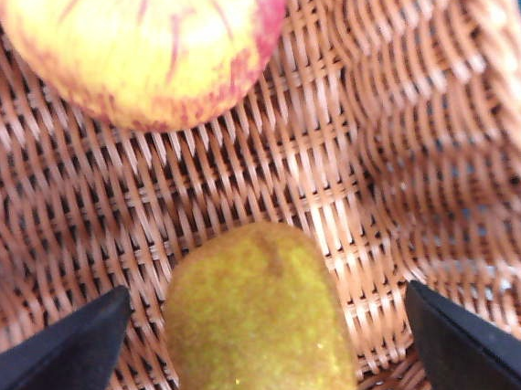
<question>Which side of the golden oval fruit, left or right from the camera's view, is nearer to the red-yellow apple for a hand to reach in?</question>
<answer>left</answer>
<question>If I flick the red-yellow apple sideways toward whichever left-or-right border of the image is farthest, does it go right or left?</question>
<answer>right</answer>
